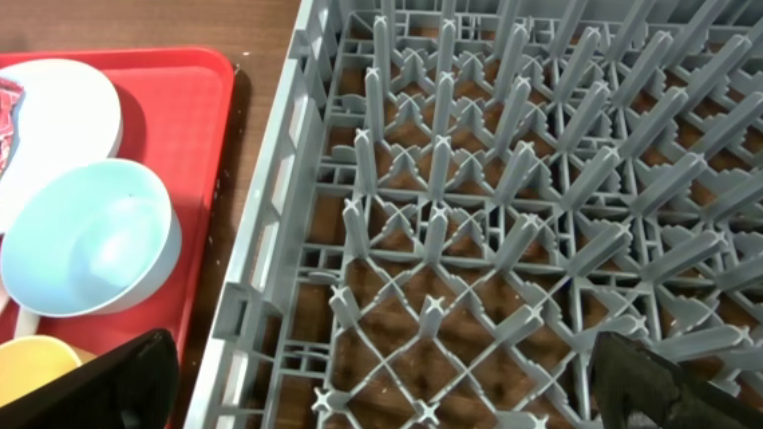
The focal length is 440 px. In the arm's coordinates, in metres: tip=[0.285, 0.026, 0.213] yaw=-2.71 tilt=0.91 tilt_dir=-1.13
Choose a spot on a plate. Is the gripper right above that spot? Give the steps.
Plate: at (68, 124)
Spot straight below the gripper: (388, 396)
Gap right in the picture ~ -0.302 m
Gap up in the picture ~ 0.229 m
Picture right, in the arm's axes = (cos(yaw), sin(yaw)) = (cos(-2.71), sin(-2.71)) = (-0.908, -0.418)
Picture up, in the arm's axes = (-sin(yaw), cos(yaw)) = (0.418, -0.908)
Move = gap right * picture right + gap up * picture up = -0.302 * (-0.908, -0.418) + 0.229 * (0.418, -0.908) = (0.370, -0.082) m
New position = tip + move = (0.285, 0.026) + (0.370, -0.082) = (0.655, -0.056) m
Length of the move = sqrt(0.370**2 + (-0.082)**2) = 0.379 m
Lined up (within 0.02 m)? 0.379 >= 0.02, so no
